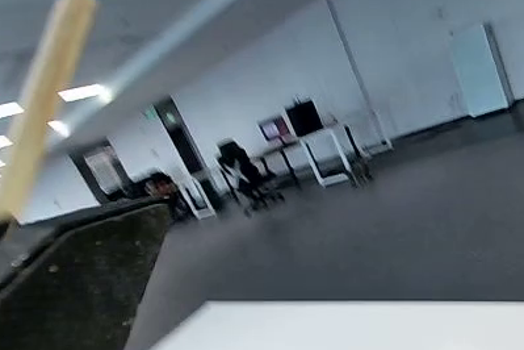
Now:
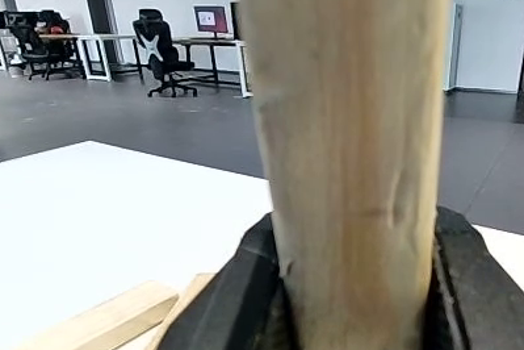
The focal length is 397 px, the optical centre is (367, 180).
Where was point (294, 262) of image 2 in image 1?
out of view
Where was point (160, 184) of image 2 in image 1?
[270, 332]
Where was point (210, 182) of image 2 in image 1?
[309, 316]
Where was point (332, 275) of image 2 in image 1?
out of view
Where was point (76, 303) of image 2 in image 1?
out of view
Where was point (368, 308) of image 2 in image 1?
out of view
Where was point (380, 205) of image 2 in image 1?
out of view
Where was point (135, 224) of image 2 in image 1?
out of view
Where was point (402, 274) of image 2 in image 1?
out of view
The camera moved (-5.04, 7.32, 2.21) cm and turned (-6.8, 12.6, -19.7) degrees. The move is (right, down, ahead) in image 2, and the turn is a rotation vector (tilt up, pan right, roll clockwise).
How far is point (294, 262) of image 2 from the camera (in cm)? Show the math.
Same point in image 1: out of view, so can't triangulate
Depth ~ 6.2 cm
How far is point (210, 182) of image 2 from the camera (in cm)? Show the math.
Same point in image 1: (309, 316)
Lens distortion: small
With the camera's turn undone = (309, 316) rotated by (6.8, -12.6, 19.7) degrees = (183, 230)
Parallax in y = 230 - 182 = 48 px
Pixels from centre = 230 - 180 = 50 px
Depth = (focal length * move down - pixels from centre * move ahead) / parallax = (397 * 7.32 - 50 * 2.21) / 48 = (2906.04 - 110.5) / 48 = 2795.54 / 48 = 58.2 cm
